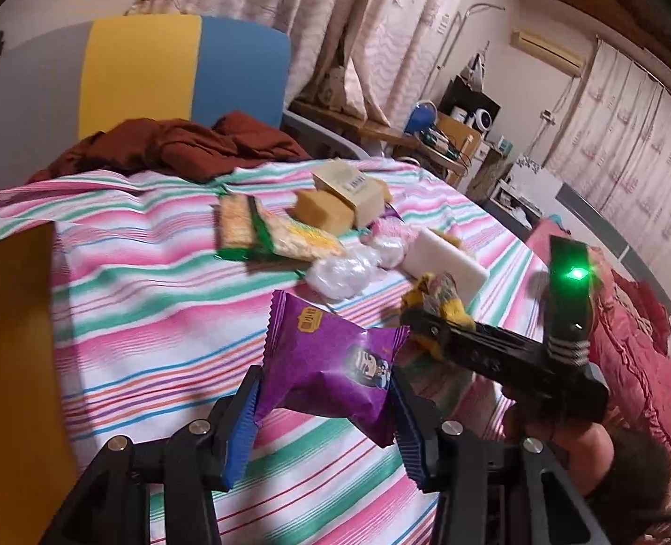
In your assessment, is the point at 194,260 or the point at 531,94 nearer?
the point at 194,260

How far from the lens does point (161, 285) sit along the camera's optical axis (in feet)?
0.651

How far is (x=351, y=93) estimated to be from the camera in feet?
3.651

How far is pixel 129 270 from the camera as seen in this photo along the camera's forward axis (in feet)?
0.639

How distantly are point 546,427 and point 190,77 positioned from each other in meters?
1.075

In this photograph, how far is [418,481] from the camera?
2.45 inches

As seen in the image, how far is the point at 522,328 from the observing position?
1.141 feet

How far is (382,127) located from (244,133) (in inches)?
34.77

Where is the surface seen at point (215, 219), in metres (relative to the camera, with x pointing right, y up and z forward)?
(-0.131, 0.060, 0.295)

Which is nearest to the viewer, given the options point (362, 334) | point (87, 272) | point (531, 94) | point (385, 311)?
point (362, 334)

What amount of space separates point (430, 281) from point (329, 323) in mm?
162

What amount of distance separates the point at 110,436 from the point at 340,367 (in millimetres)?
144

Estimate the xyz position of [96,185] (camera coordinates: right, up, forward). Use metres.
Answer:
(-0.302, 0.120, 0.263)

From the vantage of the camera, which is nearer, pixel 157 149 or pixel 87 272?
pixel 87 272

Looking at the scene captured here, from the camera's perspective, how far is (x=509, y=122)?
7.430ft

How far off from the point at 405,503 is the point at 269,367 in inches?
5.34

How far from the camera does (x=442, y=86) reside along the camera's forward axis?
1896 mm

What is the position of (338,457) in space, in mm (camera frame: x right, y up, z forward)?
(3, -113, 151)

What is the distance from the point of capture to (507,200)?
7.913 ft

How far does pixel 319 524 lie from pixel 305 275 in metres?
0.208

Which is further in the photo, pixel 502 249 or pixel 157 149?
pixel 502 249

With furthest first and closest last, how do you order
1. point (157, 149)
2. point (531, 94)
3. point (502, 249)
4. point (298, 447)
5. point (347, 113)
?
point (531, 94), point (347, 113), point (502, 249), point (157, 149), point (298, 447)

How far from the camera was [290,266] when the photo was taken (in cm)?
27.4
